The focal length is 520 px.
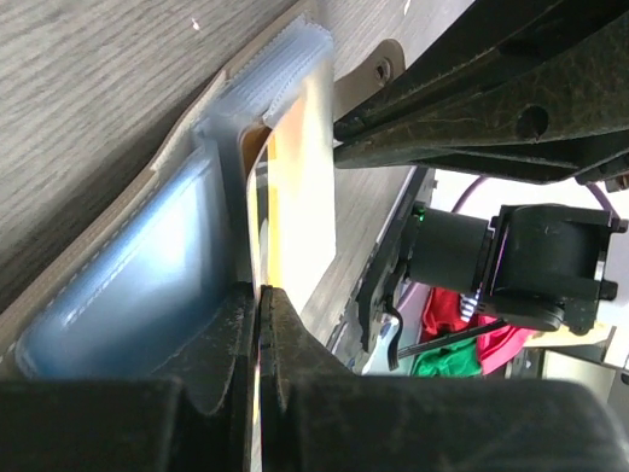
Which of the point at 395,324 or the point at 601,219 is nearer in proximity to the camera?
the point at 601,219

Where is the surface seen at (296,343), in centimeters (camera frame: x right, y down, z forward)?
(-0.4, 2.0, 9.7)

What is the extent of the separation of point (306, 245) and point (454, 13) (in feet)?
1.207

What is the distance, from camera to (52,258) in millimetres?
95

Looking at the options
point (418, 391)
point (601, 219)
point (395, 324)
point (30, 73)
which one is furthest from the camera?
point (395, 324)

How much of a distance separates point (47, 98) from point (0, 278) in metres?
0.032

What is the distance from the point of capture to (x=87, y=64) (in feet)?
0.303

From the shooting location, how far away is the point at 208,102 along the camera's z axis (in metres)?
0.131

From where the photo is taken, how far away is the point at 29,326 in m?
0.092

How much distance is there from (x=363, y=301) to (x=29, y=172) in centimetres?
29.4

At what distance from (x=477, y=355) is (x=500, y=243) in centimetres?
48.8

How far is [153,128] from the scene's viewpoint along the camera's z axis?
0.115 meters

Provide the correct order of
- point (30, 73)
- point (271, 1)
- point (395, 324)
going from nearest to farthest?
point (30, 73) < point (271, 1) < point (395, 324)

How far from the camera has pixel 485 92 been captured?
0.143 metres

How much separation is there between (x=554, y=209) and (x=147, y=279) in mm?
339

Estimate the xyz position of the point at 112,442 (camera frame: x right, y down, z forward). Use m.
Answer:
(-0.012, 0.012, 0.030)

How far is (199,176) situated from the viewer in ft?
0.394

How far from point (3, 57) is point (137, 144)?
1.44 inches

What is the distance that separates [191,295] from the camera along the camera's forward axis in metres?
0.124

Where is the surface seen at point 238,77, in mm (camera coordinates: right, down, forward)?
(-21, -43, 140)

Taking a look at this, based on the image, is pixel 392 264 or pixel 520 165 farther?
pixel 392 264

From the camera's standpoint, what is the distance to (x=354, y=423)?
3.2 centimetres

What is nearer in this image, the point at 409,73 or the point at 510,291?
the point at 409,73
